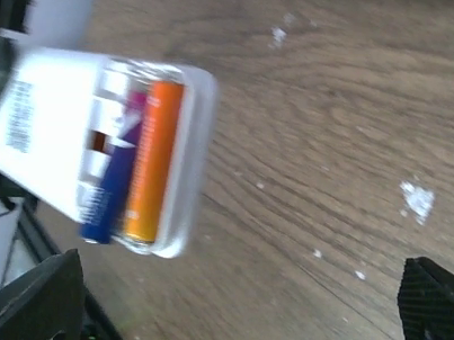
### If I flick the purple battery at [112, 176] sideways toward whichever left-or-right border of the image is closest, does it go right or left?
Left

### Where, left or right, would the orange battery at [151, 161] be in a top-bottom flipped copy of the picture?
Left

